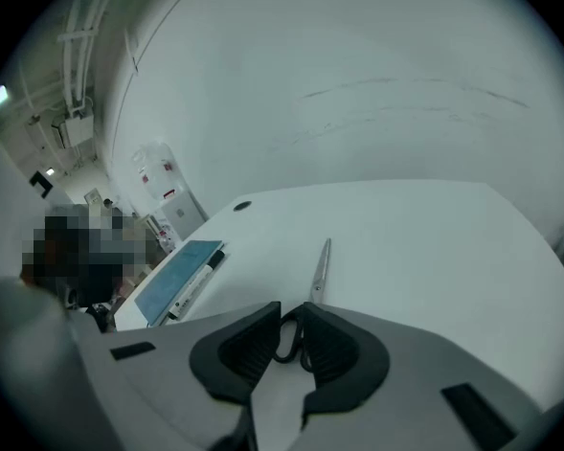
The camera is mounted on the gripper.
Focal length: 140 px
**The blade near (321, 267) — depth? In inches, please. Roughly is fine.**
7 inches

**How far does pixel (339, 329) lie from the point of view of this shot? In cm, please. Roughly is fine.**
6 centimeters

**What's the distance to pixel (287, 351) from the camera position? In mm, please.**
122 millimeters

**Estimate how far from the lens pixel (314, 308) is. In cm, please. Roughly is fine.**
9 centimeters

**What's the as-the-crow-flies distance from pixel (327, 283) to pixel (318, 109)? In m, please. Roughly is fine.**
0.61 meters

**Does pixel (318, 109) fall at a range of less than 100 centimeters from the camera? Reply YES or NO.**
YES

